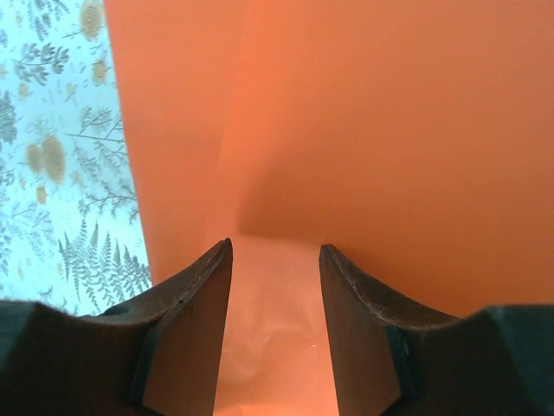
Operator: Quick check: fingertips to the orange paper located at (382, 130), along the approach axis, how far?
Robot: 33 millimeters.
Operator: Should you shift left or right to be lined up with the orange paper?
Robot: Right.
